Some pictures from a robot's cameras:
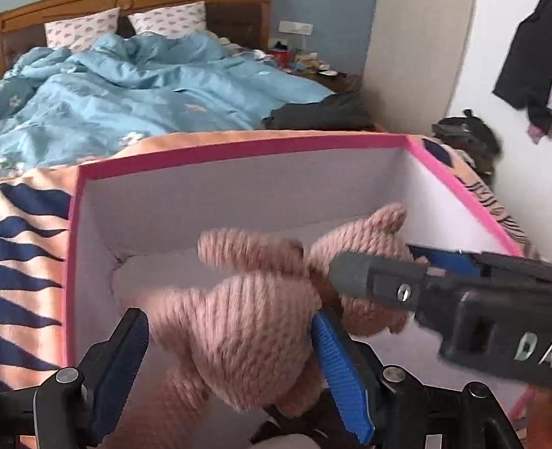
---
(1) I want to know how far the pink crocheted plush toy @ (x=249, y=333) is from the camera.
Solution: 10.4 centimetres.
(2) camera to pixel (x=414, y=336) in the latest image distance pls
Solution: 24.4 centimetres.
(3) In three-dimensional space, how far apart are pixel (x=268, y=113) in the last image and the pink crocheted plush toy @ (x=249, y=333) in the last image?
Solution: 80.6 centimetres.
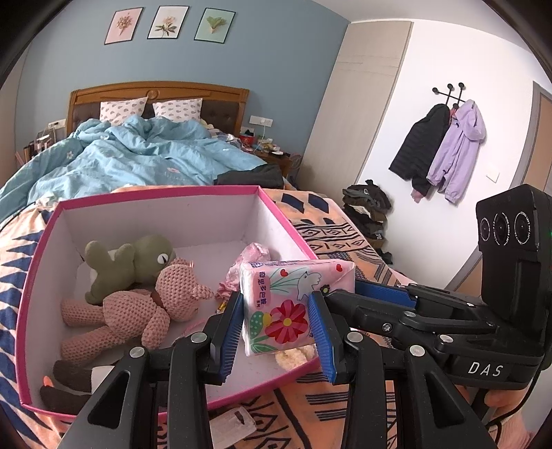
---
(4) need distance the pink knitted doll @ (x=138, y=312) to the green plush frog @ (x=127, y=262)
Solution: 6.4 centimetres.
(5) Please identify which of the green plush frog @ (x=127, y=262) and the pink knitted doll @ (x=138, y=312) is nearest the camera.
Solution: The pink knitted doll.
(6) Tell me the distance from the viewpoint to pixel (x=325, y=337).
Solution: 8.0 centimetres.
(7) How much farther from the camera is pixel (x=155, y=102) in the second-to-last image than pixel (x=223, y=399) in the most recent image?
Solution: 67.1 centimetres.
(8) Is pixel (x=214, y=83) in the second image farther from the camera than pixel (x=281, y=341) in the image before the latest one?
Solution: Yes.
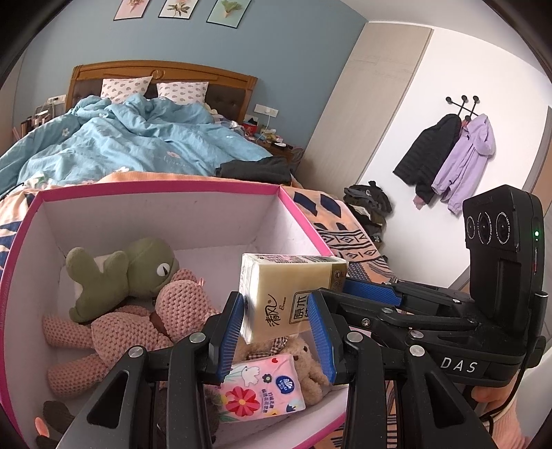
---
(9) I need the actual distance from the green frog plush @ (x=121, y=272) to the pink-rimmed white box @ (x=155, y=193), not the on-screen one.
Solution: 8.5 centimetres.
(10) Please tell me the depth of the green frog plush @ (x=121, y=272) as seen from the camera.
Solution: 15.0 centimetres.
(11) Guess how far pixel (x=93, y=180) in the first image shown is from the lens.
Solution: 18.8 centimetres.
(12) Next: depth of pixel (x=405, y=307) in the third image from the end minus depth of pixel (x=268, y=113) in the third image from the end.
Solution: -73.4 centimetres.
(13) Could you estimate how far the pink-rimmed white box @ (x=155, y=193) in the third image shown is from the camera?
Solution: 18.4 centimetres.
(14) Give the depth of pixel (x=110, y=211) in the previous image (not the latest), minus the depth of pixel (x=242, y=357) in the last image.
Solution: 3.3 centimetres.
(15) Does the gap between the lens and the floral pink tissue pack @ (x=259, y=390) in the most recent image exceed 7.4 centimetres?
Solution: Yes.
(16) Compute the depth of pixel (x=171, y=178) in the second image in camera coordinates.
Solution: 72.8 centimetres.
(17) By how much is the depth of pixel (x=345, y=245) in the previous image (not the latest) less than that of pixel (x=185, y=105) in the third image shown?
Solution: 73.3 centimetres.
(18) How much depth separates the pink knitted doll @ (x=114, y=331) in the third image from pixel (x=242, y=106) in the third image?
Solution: 151.8 centimetres.
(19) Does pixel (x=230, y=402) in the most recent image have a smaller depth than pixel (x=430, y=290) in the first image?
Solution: No.
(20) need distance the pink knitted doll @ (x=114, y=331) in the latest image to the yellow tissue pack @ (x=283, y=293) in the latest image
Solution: 13.2 centimetres.
